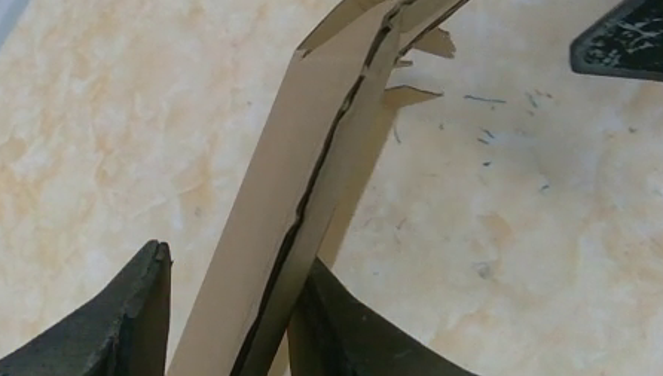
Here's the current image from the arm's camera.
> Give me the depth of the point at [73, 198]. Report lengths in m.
0.504 metres.
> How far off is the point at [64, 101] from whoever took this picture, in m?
0.516 metres.
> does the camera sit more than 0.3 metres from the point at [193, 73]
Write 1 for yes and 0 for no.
1
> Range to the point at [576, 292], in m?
0.379 metres.
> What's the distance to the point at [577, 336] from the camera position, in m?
0.377 metres.
